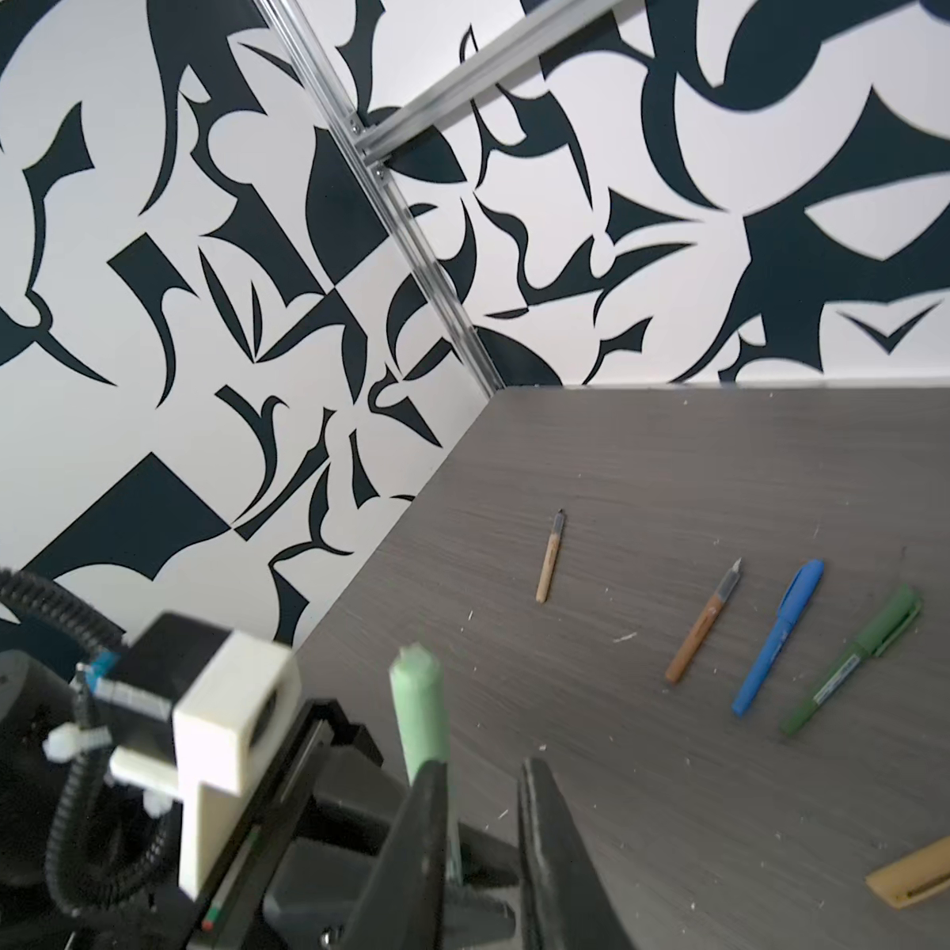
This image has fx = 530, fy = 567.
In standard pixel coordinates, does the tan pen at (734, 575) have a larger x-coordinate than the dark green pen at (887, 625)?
no
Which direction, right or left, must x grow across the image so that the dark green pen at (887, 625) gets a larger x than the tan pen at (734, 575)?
right
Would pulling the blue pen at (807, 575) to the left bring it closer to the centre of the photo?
yes
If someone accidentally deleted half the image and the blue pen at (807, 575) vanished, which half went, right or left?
right
